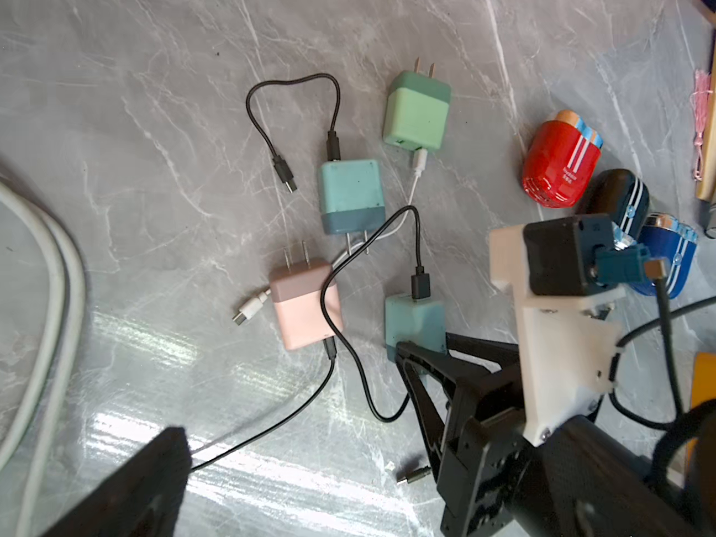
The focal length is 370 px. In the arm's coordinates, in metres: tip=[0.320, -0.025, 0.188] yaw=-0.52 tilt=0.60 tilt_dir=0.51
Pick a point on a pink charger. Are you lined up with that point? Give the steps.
Pink charger: at (305, 306)
Spot straight below the gripper: (294, 330)
Error right in the image ≈ 0.006 m
Error up in the image ≈ 0.014 m
Image right, in the arm's axes = (cos(yaw), sin(yaw)) = (cos(-0.52), sin(-0.52)) = (0.868, -0.497)
Image up, in the arm's axes = (-sin(yaw), cos(yaw)) = (0.497, 0.868)
Move = error right × image right + error up × image up = 0.006 × (0.868, -0.497) + 0.014 × (0.497, 0.868) = (0.012, 0.009) m
Target = tip + move = (0.320, -0.025) + (0.012, 0.009) = (0.332, -0.016) m
Length of the move = √(0.012² + 0.009²) = 0.015 m
Lined up (within 0.02 m)? 0.015 < 0.02, so yes
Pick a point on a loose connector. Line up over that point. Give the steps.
Loose connector: at (411, 477)
Spot straight below the gripper: (294, 330)
Error right in the image ≈ 0.091 m
Error up in the image ≈ -0.116 m
Image right, in the arm's axes = (cos(yaw), sin(yaw)) = (cos(-0.52), sin(-0.52)) = (0.868, -0.497)
Image up, in the arm's axes = (-sin(yaw), cos(yaw)) = (0.497, 0.868)
Move = error right × image right + error up × image up = 0.091 × (0.868, -0.497) + (-0.116) × (0.497, 0.868) = (0.021, -0.146) m
Target = tip + move = (0.320, -0.025) + (0.021, -0.146) = (0.341, -0.171) m
Length of the move = √(0.021² + (-0.146)²) = 0.148 m
Already lined up (within 0.02 m)? 0.148 ≥ 0.02, so no
